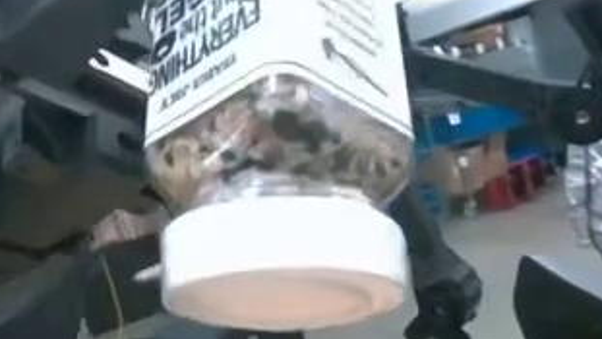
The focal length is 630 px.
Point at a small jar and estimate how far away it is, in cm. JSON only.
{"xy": [279, 109], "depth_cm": 11.4}
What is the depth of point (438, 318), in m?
0.741
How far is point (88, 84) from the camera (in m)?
0.185
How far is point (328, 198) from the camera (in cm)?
10.9
